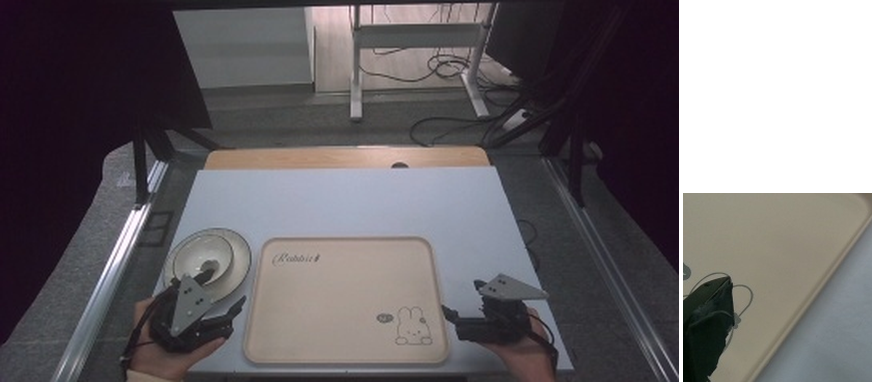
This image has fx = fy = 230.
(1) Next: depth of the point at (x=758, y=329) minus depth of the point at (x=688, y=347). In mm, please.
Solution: 98
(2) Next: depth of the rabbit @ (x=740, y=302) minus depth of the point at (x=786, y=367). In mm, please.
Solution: 25
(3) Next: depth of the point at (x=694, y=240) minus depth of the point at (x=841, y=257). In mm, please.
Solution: 34
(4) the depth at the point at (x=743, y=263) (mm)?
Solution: 198
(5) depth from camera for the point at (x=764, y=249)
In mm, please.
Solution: 204
